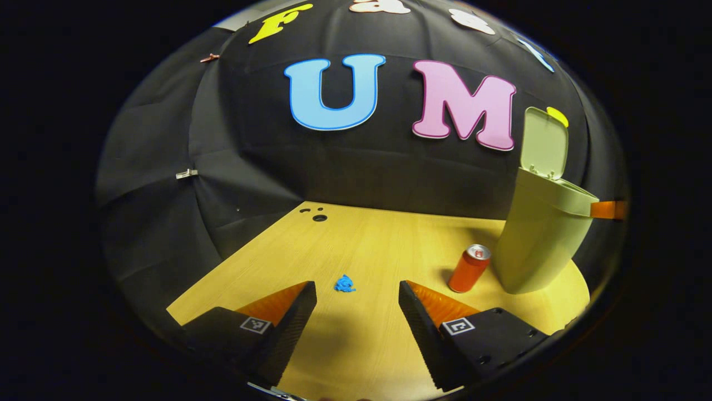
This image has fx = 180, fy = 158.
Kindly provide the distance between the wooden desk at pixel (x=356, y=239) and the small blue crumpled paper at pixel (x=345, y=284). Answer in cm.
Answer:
Roughly 18.8 centimeters.
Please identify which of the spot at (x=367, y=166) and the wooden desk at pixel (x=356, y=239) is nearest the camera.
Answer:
The wooden desk at pixel (x=356, y=239), I think.
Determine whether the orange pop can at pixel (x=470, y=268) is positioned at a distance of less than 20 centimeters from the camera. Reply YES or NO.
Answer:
NO
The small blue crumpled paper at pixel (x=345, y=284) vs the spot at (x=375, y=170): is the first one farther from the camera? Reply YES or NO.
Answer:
NO
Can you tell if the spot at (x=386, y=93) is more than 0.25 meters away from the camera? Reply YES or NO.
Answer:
YES
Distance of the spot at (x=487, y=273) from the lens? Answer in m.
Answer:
Estimated at 0.329 meters.
